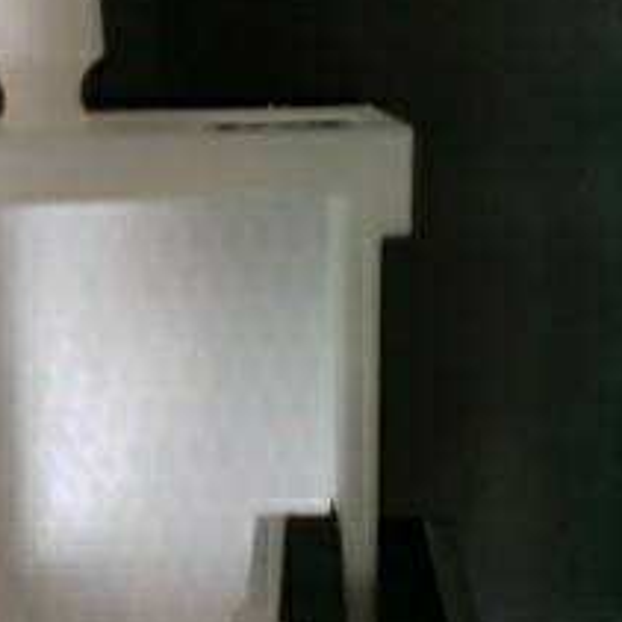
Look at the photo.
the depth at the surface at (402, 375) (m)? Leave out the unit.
0.108
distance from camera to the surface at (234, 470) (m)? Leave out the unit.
0.117
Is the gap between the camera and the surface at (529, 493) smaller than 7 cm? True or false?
False.
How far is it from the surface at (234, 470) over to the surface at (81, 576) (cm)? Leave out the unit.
4.3
